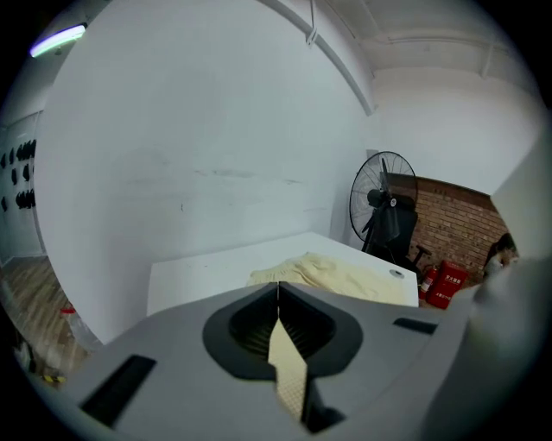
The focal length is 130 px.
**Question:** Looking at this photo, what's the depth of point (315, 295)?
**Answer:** It's about 0.081 meters away.

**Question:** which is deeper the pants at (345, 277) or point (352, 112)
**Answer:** Point (352, 112) is the farther one.

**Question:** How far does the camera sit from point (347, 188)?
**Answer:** It's about 1.054 meters away.

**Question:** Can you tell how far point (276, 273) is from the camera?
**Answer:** It's roughly 0.357 meters from the lens.

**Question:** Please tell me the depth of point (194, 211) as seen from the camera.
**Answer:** Roughly 0.374 meters.

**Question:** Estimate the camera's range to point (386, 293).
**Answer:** 0.279 meters or so.

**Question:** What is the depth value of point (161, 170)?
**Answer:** 0.283 meters or so.

